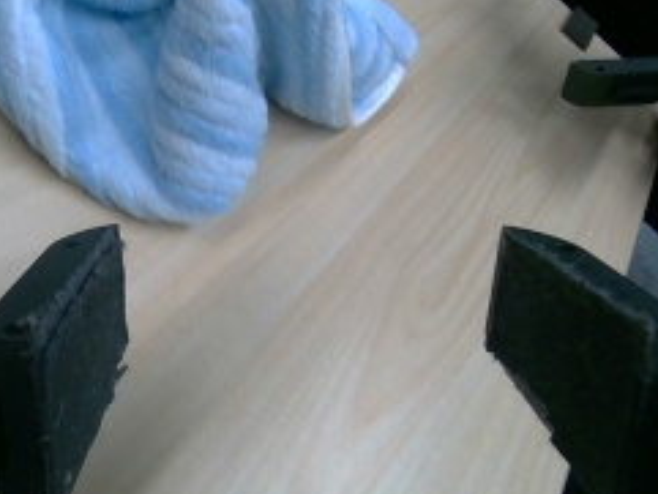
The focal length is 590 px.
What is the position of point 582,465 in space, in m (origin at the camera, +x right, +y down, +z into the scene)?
(0.033, 0.028, 0.082)

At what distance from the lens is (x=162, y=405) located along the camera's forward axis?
14.6cm

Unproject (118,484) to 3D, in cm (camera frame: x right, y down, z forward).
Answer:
(-4.8, 5.4, 13.2)

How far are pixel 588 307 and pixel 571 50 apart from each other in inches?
14.03

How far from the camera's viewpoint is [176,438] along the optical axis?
14.4 cm

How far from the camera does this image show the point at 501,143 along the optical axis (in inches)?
11.54

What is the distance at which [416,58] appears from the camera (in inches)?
11.46

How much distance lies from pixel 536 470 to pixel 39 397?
7.04 inches

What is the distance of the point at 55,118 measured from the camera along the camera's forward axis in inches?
5.92

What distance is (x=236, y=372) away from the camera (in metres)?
0.161

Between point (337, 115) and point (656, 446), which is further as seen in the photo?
point (337, 115)

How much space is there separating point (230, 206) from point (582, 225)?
0.631ft

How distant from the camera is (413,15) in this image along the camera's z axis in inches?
12.25

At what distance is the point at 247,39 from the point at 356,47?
66 mm

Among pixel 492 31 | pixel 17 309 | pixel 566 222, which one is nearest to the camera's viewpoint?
pixel 17 309

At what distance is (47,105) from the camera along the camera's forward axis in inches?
5.84

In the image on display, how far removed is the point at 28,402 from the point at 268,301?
0.114 m

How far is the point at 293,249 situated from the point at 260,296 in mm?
23

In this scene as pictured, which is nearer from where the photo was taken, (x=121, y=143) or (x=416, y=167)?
(x=121, y=143)

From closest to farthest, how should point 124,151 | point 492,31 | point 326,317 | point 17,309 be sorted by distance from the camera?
point 17,309, point 124,151, point 326,317, point 492,31

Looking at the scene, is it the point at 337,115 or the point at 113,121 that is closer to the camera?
the point at 113,121

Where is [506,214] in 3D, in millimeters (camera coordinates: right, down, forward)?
(76, -14, 267)

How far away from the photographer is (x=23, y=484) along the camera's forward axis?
0.068 metres
